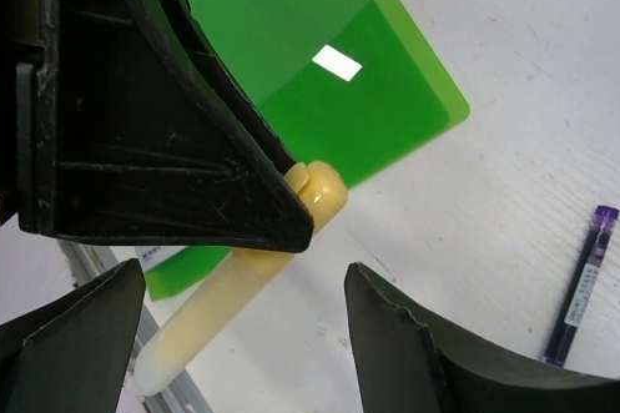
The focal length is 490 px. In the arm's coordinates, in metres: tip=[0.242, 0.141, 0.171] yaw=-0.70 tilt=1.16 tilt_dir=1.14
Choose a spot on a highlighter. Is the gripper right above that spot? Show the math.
Highlighter: pixel (221, 305)
Spot straight below the gripper: (393, 292)
Offset right in the image ≈ -0.026 m
Offset up in the image ≈ -0.009 m
Image right, in the arm's axes = (cos(yaw), sin(yaw)) = (cos(-0.70), sin(-0.70)) = (0.765, -0.644)
Image up, in the arm's axes = (-sin(yaw), cos(yaw)) = (0.644, 0.765)
Move = offset right × image right + offset up × image up = -0.026 × (0.765, -0.644) + (-0.009) × (0.644, 0.765) = (-0.026, 0.010) m
New position = tip + move = (0.242, 0.141) + (-0.026, 0.010) = (0.216, 0.151) m
Distance to move = √((-0.026)² + 0.010²) = 0.028 m
Lined up (within 0.02 m)? 0.028 ≥ 0.02, so no
